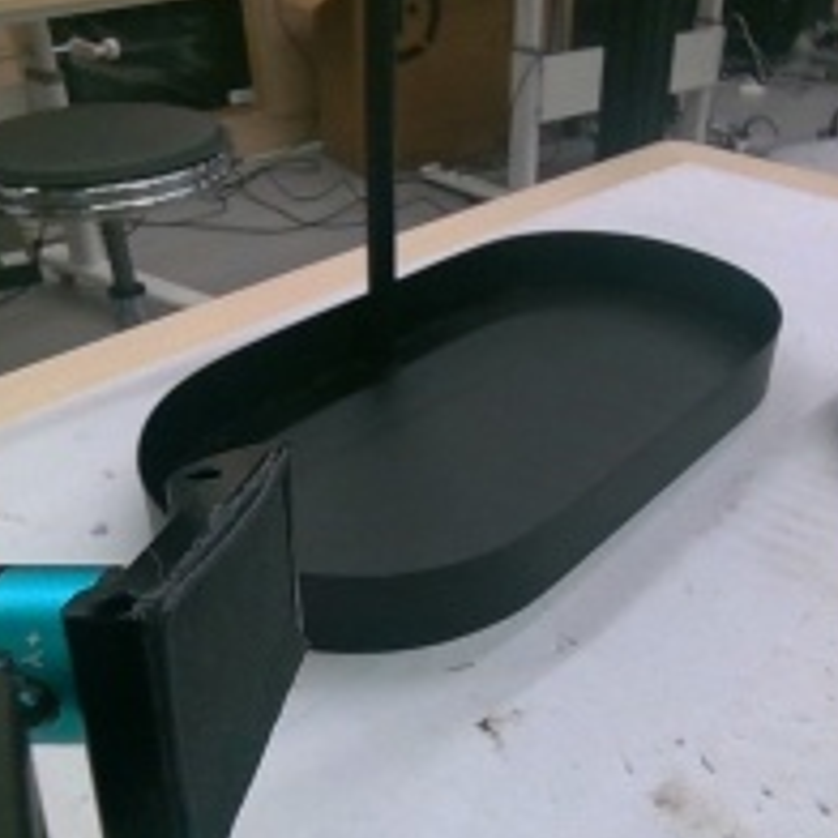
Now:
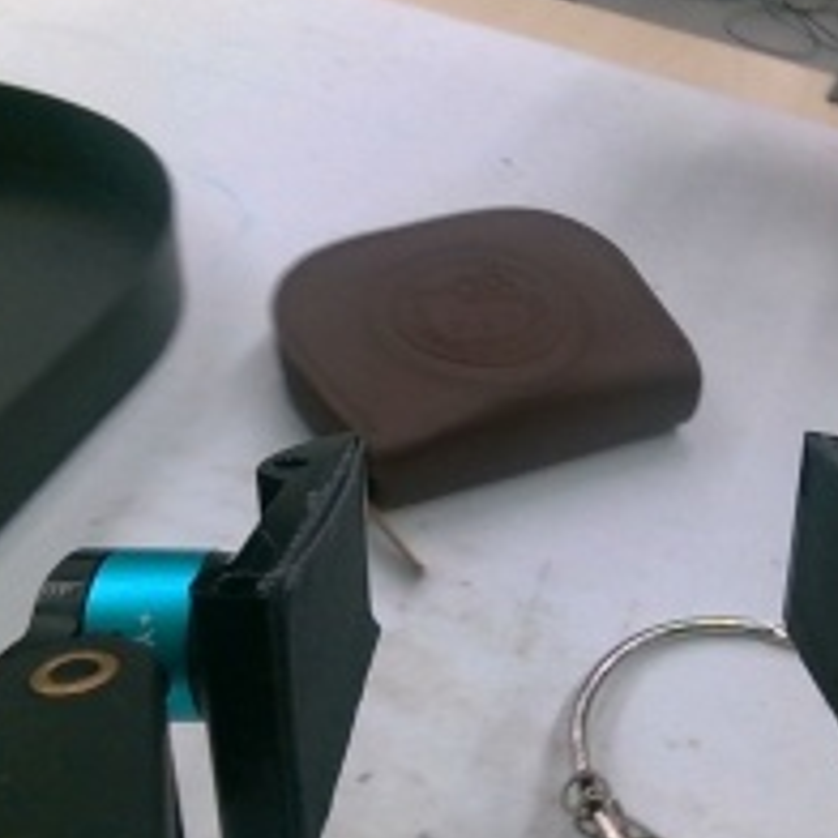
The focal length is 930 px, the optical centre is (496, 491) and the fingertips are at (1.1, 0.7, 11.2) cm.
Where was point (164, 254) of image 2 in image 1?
[770, 345]
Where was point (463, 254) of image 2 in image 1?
out of view
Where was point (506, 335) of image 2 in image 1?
out of view
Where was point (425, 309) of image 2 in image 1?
out of view
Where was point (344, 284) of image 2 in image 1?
out of view
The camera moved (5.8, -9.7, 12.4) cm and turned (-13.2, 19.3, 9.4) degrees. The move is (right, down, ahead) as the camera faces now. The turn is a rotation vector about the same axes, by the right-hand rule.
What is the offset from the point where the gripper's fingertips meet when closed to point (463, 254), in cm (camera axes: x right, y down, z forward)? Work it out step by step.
Match in image 1: out of view, so can't triangulate
Depth ≈ 26.4 cm
Right of the camera = (x − centre x) × depth / focal length = (463 − 496) × 26.4 / 930 = -0.9 cm
Down from the camera = (y − centre y) × depth / focal length = (254 − 491) × 26.4 / 930 = -6.7 cm
Offset = (right, down, depth) − fingertips = (-0.9, -6.7, 26.4) − (1.1, 0.7, 11.2) = (-2.0, -7.4, 15.2) cm
Between the fingers? no
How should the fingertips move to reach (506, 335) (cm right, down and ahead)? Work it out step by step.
Match in image 1: out of view, so can't triangulate
Depth ≈ 24.3 cm
Right of the camera = (x − centre x) × depth / focal length = (506 − 496) × 24.3 / 930 = 0.3 cm
Down from the camera = (y − centre y) × depth / focal length = (335 − 491) × 24.3 / 930 = -4.1 cm
Offset = (right, down, depth) − fingertips = (0.3, -4.1, 24.3) − (1.1, 0.7, 11.2) = (-0.8, -4.8, 13.1) cm
Between the fingers? no
